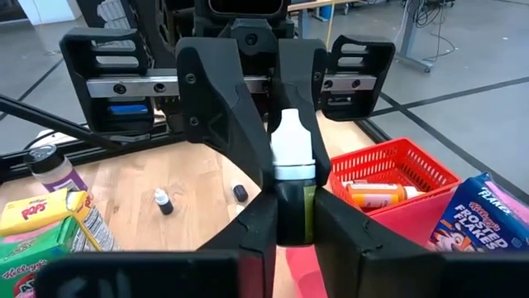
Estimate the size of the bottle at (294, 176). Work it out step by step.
Actual span ≈ 5.1 cm
Edges: (290, 108), (299, 245)
Span in pixels = √((299 - 290)² + (245 - 108)²) = 137 px
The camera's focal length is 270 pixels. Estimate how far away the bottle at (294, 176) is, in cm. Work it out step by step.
Distance = focal length · actual span / span in pixels = 270 · 5.1 / 137 = 10.1 cm
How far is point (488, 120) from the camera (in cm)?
189.3
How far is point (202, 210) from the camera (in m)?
0.426
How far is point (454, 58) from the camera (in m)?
2.759
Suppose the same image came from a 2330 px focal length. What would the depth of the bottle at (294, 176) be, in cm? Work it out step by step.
Distance = focal length · actual span / span in pixels = 2330 · 5.1 / 137 = 86.7 cm
